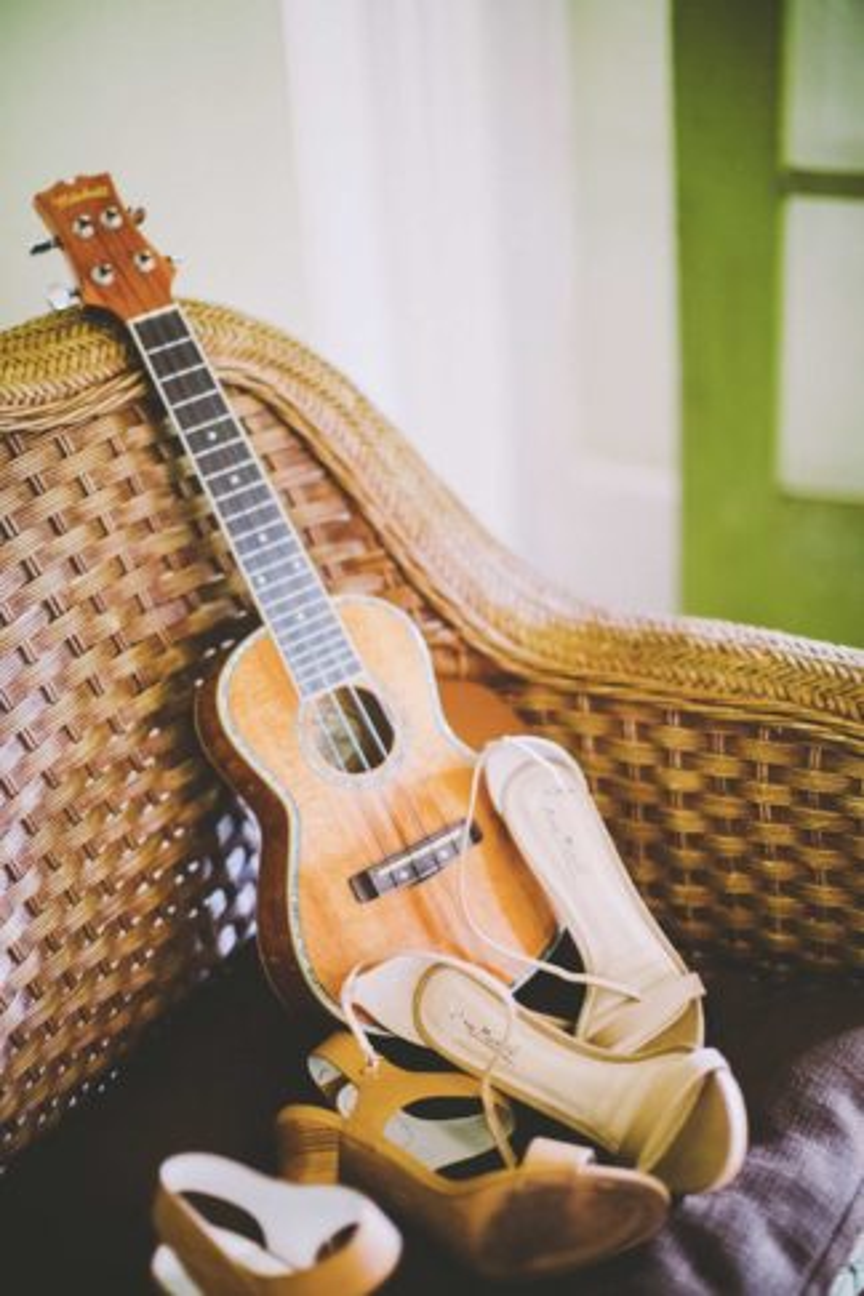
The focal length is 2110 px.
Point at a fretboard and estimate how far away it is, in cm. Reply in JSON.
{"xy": [246, 508], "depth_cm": 125.1}
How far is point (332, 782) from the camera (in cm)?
122.9
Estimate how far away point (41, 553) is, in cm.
119.8
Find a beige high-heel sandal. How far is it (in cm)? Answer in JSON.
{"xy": [564, 1068], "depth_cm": 115.4}
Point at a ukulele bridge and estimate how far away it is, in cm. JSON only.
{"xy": [412, 862], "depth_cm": 121.7}
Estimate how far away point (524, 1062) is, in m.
1.16
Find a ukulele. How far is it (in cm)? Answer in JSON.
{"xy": [316, 689], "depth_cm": 123.6}
